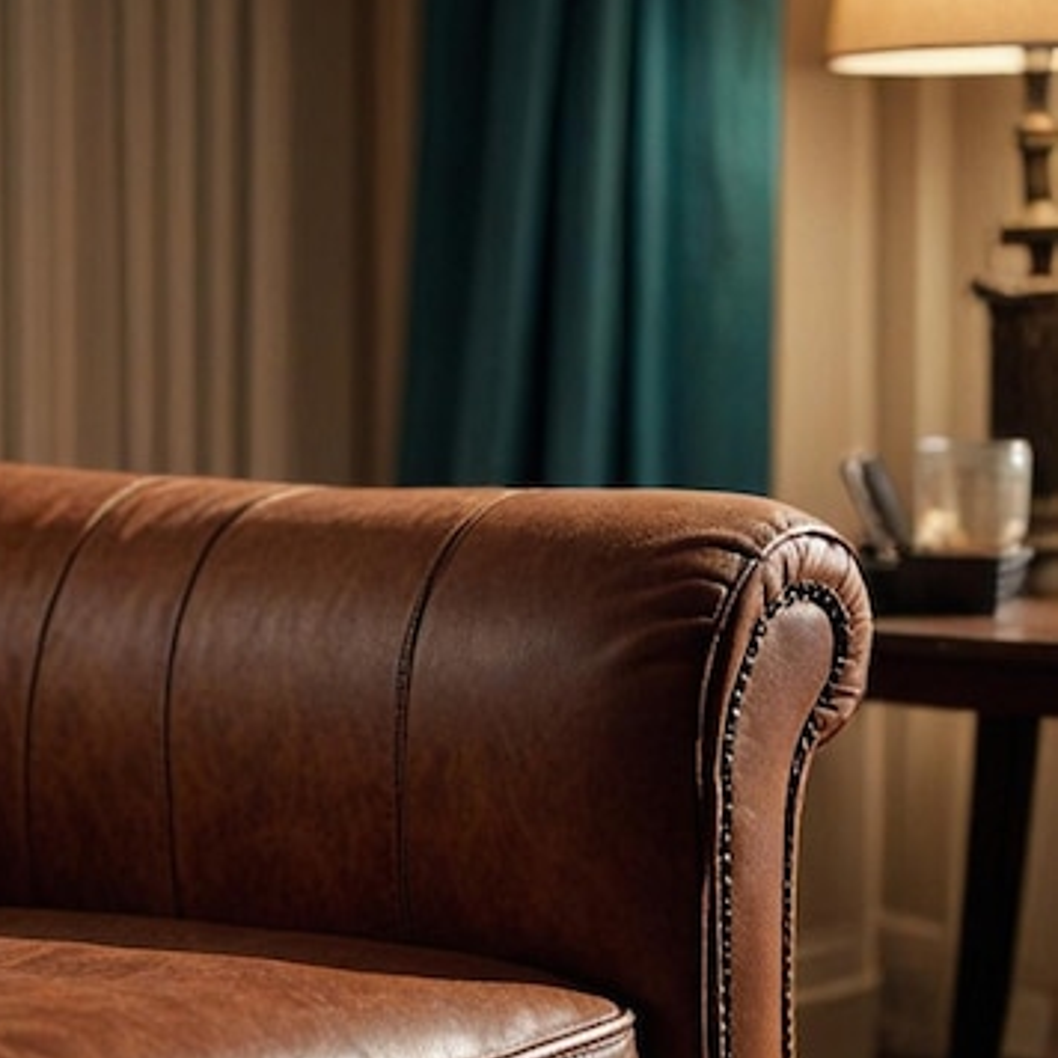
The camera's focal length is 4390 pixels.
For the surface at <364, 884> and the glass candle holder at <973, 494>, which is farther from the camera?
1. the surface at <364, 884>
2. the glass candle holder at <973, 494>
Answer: 2. the glass candle holder at <973, 494>
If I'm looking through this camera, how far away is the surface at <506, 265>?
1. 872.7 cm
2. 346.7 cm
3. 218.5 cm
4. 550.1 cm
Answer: 2. 346.7 cm
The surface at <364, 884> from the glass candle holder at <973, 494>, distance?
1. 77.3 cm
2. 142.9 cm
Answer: 1. 77.3 cm
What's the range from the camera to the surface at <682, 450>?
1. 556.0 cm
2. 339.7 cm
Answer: 2. 339.7 cm
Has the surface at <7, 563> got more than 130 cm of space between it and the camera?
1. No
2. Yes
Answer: 2. Yes
